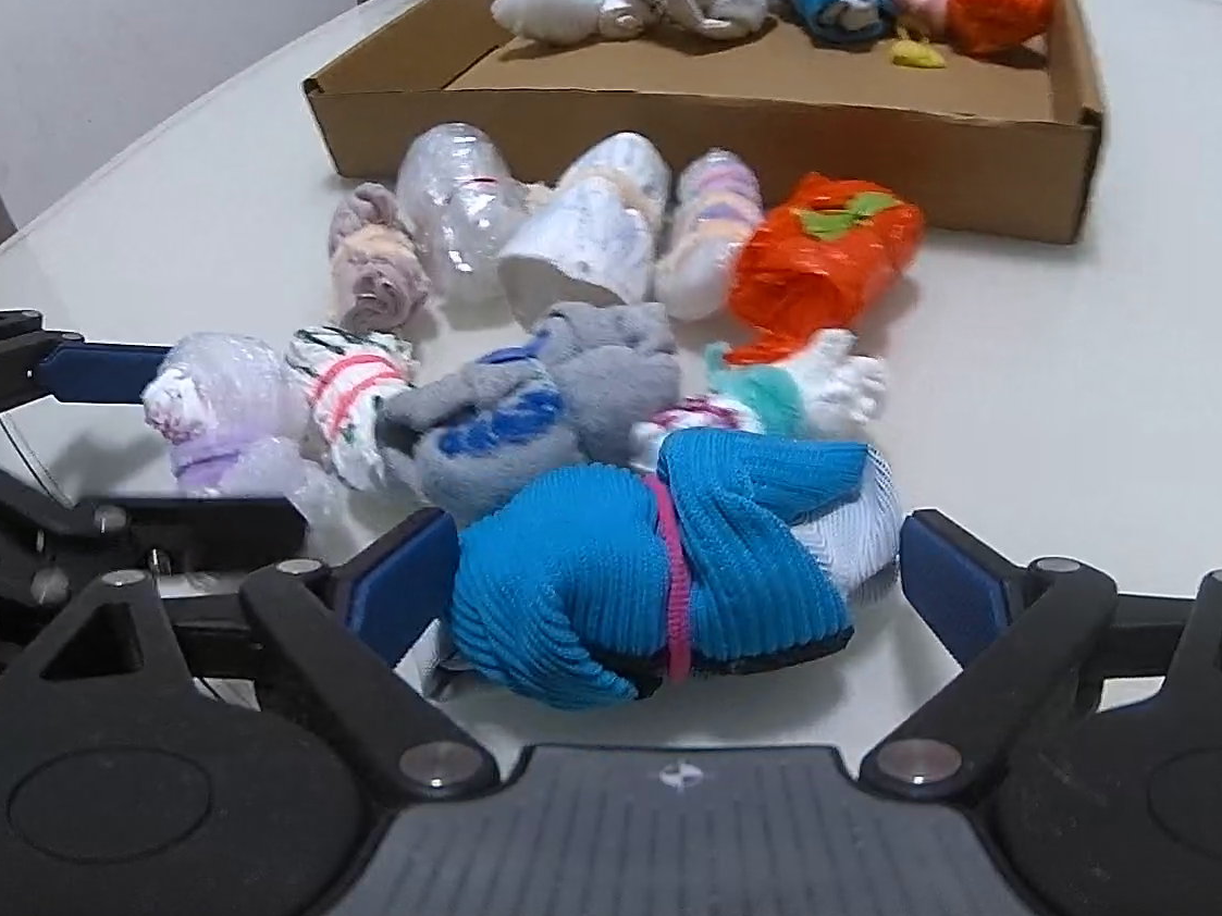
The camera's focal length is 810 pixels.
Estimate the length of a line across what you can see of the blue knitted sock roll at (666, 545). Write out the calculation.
Actual size ~ 3.7 cm
Edge pixels: (648, 464), (696, 674)
Size in the image = sqrt((696 - 648)**2 + (674 - 464)**2) = 215 px
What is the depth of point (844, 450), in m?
0.14
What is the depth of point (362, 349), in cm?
22.1
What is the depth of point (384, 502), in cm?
20.5
